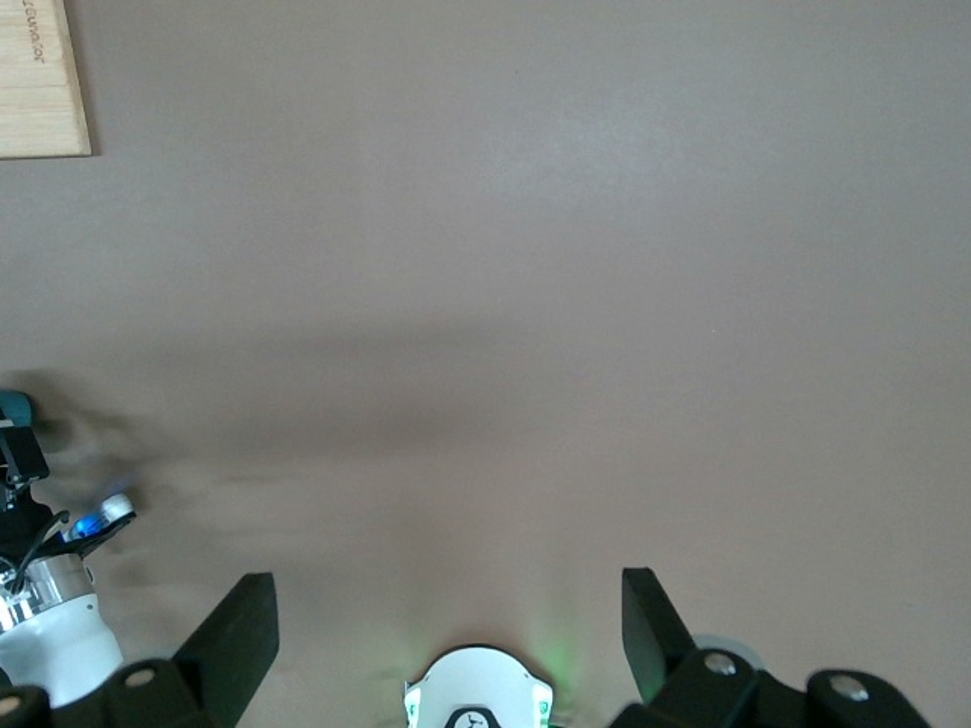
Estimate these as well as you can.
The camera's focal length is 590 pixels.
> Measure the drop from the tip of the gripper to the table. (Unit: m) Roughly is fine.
0.49 metres.
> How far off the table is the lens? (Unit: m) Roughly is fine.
0.63 metres.
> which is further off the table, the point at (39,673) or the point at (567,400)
The point at (39,673).
